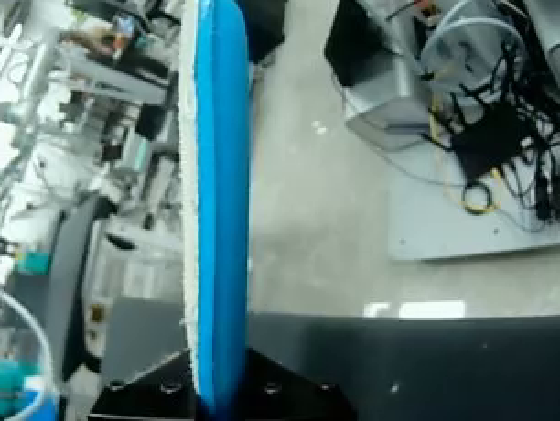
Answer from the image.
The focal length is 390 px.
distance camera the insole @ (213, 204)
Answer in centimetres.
7.1 centimetres.
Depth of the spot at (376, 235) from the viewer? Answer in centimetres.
120.3 centimetres.
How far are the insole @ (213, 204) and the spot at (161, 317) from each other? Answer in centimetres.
51.0 centimetres.
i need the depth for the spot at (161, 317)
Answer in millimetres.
530 millimetres.
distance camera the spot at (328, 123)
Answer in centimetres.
155.7 centimetres.
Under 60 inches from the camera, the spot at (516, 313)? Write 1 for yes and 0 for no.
1
